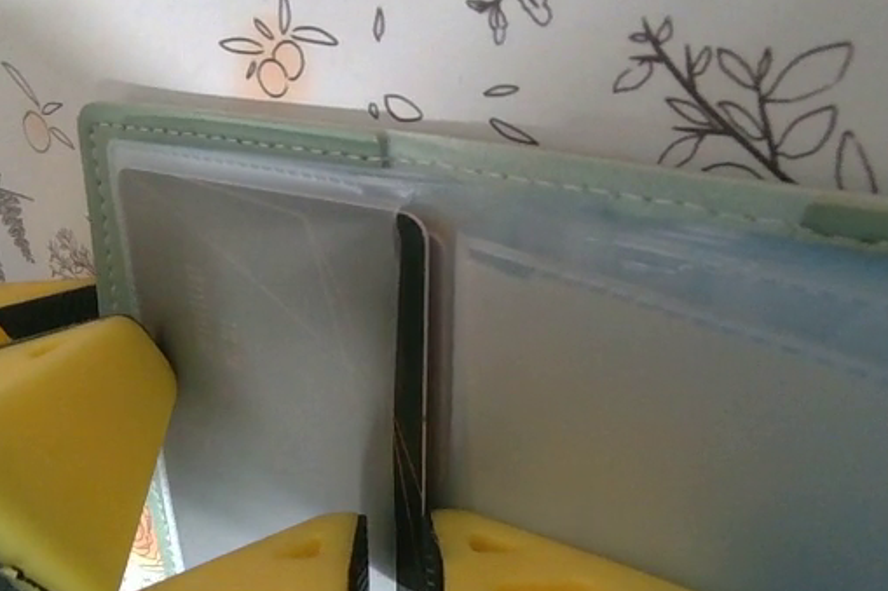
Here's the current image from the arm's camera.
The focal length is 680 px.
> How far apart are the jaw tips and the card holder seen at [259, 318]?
Looks like 3.7 cm.
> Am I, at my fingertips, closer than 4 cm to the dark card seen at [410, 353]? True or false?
true
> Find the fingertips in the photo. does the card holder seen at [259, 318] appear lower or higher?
In the photo, the card holder seen at [259, 318] appears higher than the fingertips.
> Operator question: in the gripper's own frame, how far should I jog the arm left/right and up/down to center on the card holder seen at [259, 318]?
It's 2.0 cm to the left and 2.4 cm up in the gripper's frame.
